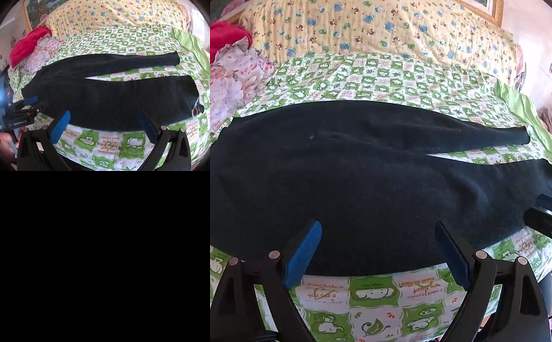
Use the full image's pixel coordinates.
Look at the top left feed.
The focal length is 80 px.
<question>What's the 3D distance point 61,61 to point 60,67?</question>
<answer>4.9 centimeters</answer>
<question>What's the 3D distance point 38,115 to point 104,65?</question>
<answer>25.8 centimeters</answer>
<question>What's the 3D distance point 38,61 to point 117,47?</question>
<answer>58.9 centimeters</answer>
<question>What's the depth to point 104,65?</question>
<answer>24.1 centimeters</answer>
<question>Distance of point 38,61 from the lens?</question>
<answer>44.7 centimeters</answer>
